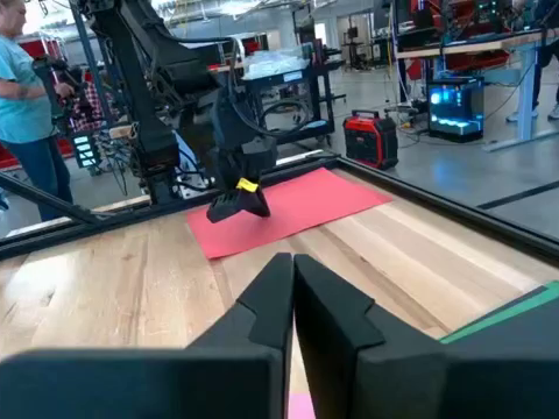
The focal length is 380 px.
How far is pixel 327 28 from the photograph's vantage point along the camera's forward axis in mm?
4382

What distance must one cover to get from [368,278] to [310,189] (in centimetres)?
31.1

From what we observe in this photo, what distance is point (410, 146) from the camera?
3689 mm

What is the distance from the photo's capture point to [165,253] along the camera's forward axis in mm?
575

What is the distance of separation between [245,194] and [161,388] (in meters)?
0.53

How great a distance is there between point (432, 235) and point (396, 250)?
56 mm

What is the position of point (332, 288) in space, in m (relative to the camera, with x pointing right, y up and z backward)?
(0.011, -0.017, -0.082)

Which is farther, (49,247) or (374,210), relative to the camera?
(49,247)

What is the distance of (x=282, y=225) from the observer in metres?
0.59

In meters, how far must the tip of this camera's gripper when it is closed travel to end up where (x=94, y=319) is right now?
0.42

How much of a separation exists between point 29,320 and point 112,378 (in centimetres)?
54.6

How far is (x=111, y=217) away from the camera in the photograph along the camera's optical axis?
71.8 cm

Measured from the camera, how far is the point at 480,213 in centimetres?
46.7

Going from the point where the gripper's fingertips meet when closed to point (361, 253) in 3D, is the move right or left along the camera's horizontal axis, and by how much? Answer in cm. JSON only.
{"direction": "right", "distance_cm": 9.5}

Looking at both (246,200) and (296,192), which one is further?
(296,192)

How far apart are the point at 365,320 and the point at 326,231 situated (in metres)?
0.48

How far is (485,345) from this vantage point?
0.31 meters

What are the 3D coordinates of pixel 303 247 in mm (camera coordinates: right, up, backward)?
(32, -51, -510)

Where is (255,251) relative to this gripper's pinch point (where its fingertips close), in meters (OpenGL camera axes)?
(-0.039, -0.041, -0.416)

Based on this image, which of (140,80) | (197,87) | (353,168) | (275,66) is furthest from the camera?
(275,66)

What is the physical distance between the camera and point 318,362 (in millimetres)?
78

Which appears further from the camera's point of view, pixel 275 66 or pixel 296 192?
pixel 275 66

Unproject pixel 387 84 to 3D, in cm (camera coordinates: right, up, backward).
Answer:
(122.4, 142.8, -435.2)

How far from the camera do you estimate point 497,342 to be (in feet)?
0.99

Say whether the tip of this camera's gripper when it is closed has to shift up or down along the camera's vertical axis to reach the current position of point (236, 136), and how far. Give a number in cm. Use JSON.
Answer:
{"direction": "up", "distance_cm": 11.4}

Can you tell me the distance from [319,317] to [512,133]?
3985 millimetres

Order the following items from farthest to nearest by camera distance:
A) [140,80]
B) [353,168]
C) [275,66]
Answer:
[275,66] > [353,168] > [140,80]
